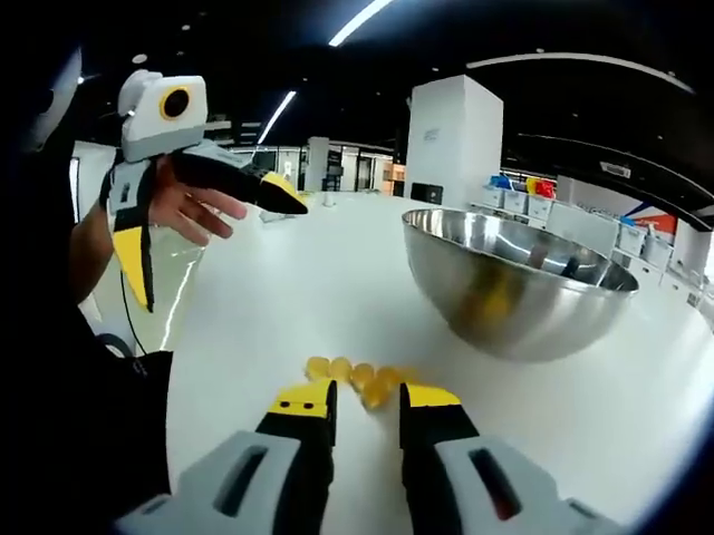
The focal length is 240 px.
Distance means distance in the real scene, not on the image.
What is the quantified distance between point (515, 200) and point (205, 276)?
8.657ft

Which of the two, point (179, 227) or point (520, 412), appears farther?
point (179, 227)

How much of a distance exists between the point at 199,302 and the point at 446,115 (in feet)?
10.722

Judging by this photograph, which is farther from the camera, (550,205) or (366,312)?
(550,205)

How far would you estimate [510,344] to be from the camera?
102 millimetres

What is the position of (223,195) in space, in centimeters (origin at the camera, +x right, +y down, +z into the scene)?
(-14.3, -7.4, 19.5)

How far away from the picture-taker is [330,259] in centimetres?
33.6

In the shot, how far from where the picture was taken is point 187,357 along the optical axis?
0.411ft

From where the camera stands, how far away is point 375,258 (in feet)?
1.163

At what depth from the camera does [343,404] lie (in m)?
0.116

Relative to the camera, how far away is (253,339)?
6.28 inches

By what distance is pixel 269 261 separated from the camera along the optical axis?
311 mm

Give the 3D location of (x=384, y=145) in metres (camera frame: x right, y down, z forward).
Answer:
(0.430, -3.159, 5.381)

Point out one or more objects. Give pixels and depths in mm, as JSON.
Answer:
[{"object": "white table", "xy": [290, 300], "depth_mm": 221}, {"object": "stainless steel bowl", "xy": [513, 290], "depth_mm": 85}, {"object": "white pillar", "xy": [452, 139], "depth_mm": 2462}]

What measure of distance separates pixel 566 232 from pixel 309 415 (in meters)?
1.535

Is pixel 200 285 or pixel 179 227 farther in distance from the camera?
pixel 200 285

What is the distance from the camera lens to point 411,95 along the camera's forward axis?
10.215 ft

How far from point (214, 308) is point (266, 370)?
4.04 inches
